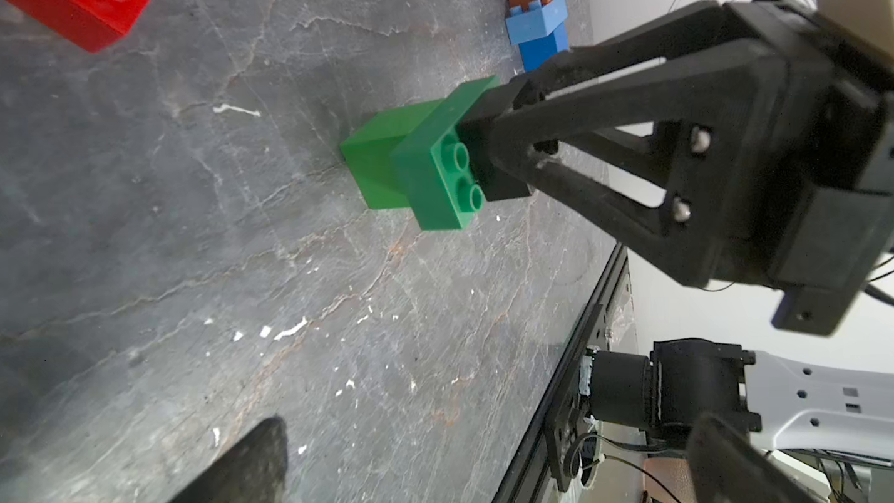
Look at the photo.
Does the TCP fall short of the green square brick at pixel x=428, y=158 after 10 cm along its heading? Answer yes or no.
No
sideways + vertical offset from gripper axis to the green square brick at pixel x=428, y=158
To line the gripper up with the green square brick at pixel x=428, y=158 in its own frame, it should move 0.019 m to the left and 0.035 m up.
